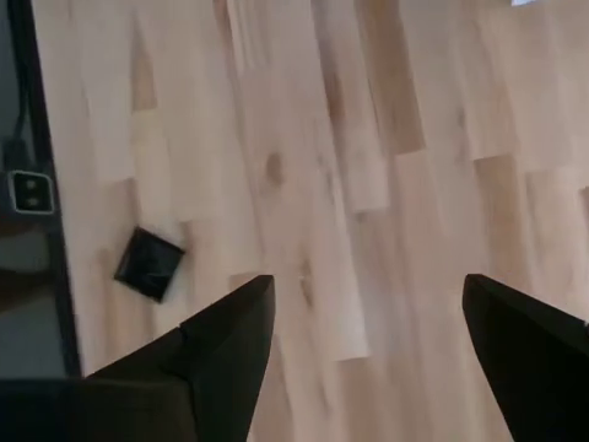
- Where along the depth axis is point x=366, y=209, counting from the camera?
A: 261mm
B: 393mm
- B
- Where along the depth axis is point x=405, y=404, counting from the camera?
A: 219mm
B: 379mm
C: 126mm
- B
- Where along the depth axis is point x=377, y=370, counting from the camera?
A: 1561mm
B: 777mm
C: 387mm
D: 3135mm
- C
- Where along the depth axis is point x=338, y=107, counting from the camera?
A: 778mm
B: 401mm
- B
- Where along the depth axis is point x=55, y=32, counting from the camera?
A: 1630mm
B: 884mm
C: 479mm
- C
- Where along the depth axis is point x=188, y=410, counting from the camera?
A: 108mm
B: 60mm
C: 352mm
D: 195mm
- B
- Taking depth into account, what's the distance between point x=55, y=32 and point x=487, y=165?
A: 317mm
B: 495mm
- B
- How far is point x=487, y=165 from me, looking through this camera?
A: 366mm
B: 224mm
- A
